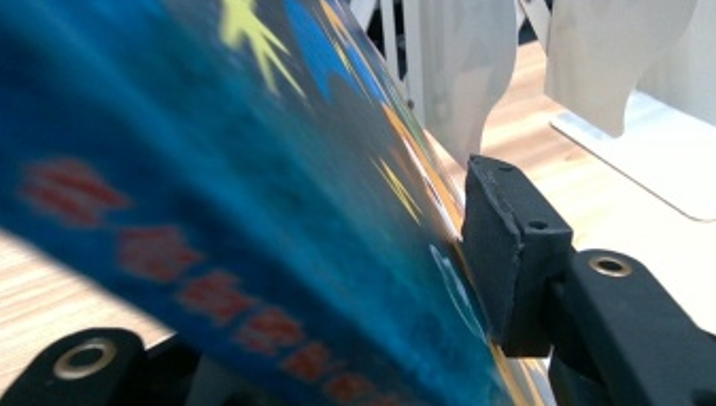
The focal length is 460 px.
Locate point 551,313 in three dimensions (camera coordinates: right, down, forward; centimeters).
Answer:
(3.5, 2.0, 8.1)

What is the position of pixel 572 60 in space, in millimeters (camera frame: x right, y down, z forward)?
(145, -96, 303)

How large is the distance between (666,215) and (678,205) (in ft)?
0.038

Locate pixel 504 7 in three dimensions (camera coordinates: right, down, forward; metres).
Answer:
(0.071, -0.094, 0.219)

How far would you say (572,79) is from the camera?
1.016 feet

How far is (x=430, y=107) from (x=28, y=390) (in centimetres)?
27.7

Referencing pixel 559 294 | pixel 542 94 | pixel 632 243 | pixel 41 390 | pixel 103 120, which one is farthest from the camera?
pixel 542 94

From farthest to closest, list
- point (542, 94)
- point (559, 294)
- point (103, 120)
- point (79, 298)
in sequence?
point (542, 94)
point (79, 298)
point (559, 294)
point (103, 120)

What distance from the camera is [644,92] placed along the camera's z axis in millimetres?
351

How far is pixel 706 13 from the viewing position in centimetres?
28.8

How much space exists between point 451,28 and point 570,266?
21.1cm

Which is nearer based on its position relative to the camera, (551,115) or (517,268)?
(517,268)

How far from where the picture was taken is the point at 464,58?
10.13 inches

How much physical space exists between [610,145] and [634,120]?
4.0 cm

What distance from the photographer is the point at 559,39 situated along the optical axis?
0.307 metres

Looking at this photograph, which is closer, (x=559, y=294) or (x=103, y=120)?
(x=103, y=120)

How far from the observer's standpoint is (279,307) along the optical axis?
0.141ft

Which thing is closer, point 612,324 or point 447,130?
point 612,324

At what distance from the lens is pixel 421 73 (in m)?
0.295

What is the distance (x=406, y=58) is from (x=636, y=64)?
13.4 cm

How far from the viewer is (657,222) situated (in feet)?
0.821

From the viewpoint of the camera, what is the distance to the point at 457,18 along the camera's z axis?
250 millimetres
